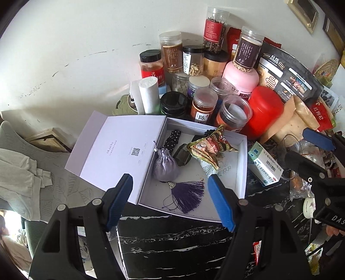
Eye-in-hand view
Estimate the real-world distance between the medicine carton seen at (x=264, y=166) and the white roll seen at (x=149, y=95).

Best guess: 0.336 m.

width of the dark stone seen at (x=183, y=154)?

0.038 m, roughly.

